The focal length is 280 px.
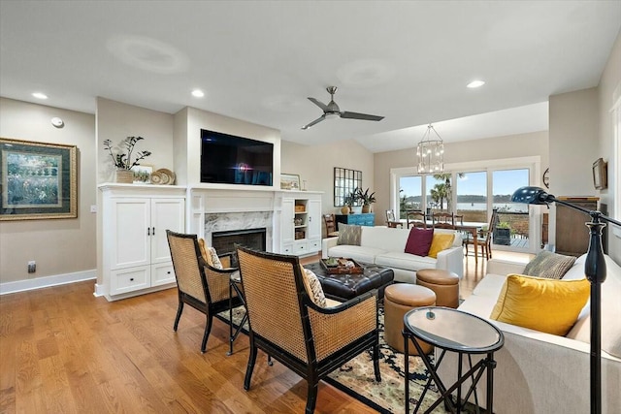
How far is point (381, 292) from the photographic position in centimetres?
328

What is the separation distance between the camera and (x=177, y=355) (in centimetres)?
229

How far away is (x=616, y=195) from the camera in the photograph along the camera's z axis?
8.13 ft

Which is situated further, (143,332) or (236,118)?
(236,118)

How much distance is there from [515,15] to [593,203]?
6.89ft

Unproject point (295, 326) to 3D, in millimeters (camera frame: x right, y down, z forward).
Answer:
(-85, 675, 1576)

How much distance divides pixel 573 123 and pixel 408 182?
506 centimetres

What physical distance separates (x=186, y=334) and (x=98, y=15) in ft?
9.02

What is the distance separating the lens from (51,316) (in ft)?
10.0

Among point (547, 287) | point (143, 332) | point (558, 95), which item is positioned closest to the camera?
point (547, 287)

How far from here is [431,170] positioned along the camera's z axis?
5.41 metres

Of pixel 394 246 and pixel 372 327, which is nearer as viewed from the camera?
pixel 372 327

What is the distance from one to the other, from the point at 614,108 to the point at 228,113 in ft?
14.7

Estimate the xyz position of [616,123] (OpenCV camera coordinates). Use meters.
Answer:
(2.72, -0.74, 2.48)

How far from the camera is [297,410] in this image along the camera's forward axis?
1681mm

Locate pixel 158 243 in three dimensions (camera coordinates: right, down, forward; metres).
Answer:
(-2.13, 0.52, 3.91)

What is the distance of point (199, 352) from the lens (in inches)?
91.5

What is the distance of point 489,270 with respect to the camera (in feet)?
10.3

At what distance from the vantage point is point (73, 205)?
4219mm

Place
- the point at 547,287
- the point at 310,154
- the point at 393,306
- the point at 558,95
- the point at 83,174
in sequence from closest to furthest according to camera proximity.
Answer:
the point at 547,287
the point at 393,306
the point at 558,95
the point at 83,174
the point at 310,154

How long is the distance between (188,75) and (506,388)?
12.4 feet

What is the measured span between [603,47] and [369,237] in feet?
11.4

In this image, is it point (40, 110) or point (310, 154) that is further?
point (310, 154)
